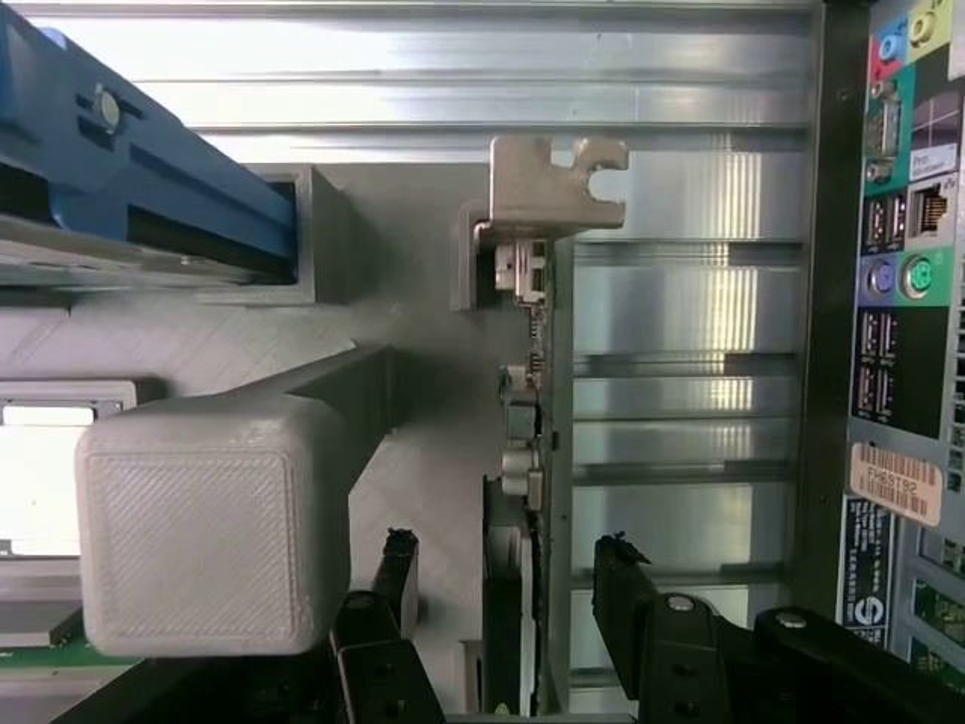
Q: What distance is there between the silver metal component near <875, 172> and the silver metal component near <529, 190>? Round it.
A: 16 cm.
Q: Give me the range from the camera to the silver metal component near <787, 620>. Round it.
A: 10 cm.
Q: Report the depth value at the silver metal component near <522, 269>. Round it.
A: 13 cm.
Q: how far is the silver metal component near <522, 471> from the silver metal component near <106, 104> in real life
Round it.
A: 10 cm.
